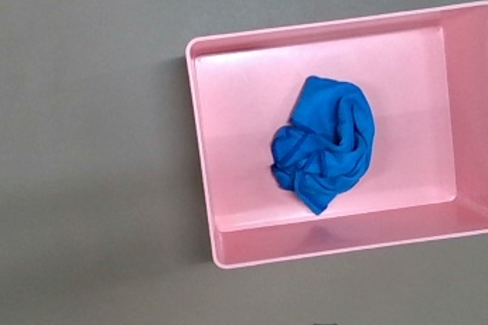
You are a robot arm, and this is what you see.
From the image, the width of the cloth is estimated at 102 mm.
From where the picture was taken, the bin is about 585 mm away.
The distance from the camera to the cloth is 620 mm.
